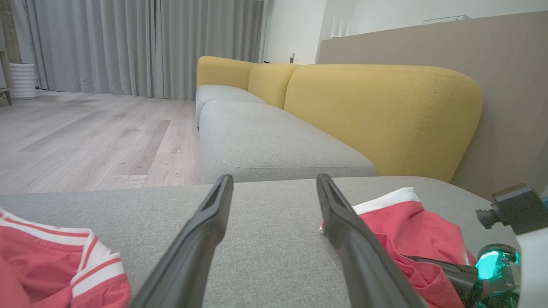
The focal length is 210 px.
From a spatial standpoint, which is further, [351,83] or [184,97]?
[184,97]

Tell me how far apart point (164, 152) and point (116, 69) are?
2466 mm

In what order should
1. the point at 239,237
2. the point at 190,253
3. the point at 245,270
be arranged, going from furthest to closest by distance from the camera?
1. the point at 239,237
2. the point at 245,270
3. the point at 190,253

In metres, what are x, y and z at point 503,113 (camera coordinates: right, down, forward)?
(0.778, -0.139, 0.695)

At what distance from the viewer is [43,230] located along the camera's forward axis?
181 millimetres

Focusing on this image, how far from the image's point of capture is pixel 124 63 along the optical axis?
2.963 m

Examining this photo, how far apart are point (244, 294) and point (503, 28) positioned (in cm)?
111.8

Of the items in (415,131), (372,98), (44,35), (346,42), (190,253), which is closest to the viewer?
(190,253)

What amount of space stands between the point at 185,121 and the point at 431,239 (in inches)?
88.62

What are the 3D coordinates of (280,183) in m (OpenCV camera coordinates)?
(0.013, 0.058, 0.413)

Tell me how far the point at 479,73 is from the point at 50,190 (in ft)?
5.814

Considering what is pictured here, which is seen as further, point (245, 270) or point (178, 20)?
point (178, 20)

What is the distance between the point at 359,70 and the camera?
975 millimetres

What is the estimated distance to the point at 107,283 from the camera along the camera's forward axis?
0.480 ft

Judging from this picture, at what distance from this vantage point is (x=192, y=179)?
1.111 m

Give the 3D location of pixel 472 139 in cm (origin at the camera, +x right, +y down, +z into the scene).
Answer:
(74.2, -5.6, 77.4)

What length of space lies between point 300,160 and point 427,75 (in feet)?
1.624

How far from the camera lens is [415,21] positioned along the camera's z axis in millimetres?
1231

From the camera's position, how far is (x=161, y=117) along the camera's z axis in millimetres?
2210

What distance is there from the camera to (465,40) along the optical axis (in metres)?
0.815

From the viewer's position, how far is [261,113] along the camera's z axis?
3.710 feet

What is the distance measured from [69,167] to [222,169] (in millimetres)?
1019
